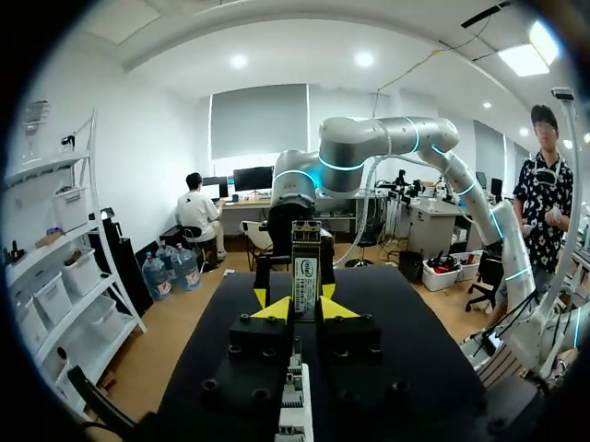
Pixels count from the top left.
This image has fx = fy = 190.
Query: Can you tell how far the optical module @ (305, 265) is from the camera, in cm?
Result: That's 11.1 cm.
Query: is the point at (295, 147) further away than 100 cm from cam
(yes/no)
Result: Yes
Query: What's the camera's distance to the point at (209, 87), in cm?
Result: Depth: 222.6 cm.
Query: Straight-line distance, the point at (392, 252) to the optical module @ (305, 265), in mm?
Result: About 2697 mm apart.
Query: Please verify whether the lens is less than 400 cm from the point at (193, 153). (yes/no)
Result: Yes
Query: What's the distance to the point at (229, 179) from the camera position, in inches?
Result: The camera is 117.2 in from the point at (229, 179).
